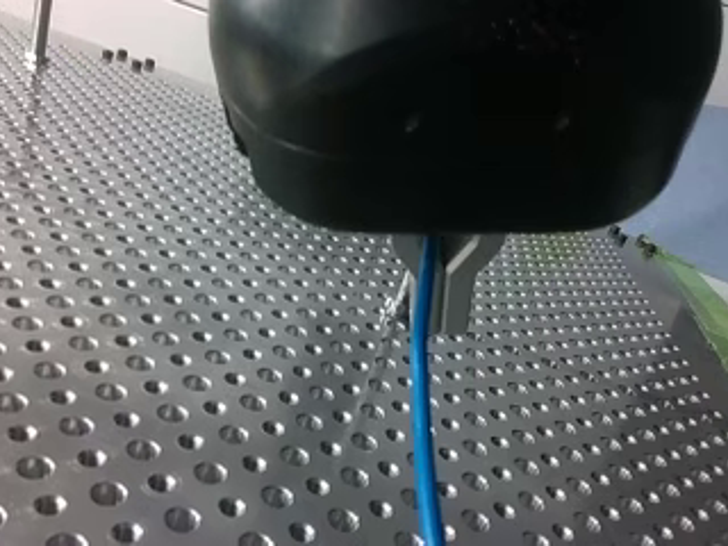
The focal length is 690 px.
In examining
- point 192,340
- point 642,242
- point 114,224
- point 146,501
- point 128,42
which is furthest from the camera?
point 128,42

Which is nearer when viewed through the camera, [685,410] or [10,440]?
[10,440]

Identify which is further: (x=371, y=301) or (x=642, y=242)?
(x=642, y=242)

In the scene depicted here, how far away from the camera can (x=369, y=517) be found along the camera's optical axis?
19.9 cm

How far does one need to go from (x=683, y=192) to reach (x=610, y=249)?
40.4 cm

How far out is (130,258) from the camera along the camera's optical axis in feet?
1.001

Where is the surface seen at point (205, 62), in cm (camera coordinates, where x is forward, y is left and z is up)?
(115.7, 25.9, 34.5)

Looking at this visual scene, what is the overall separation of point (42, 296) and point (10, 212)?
7.5 centimetres

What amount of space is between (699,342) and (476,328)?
0.191 meters

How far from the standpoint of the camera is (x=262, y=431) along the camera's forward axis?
8.72 inches

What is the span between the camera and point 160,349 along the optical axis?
0.247 m

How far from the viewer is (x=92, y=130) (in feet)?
1.495

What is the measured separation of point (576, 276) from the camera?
19.87 inches

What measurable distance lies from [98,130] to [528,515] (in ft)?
1.219

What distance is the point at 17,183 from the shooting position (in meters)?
0.341

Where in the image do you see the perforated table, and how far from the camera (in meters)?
(67, 342), 0.234 meters

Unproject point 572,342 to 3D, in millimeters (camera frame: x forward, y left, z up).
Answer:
(382, -116, -39)

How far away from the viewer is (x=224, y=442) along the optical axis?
211mm
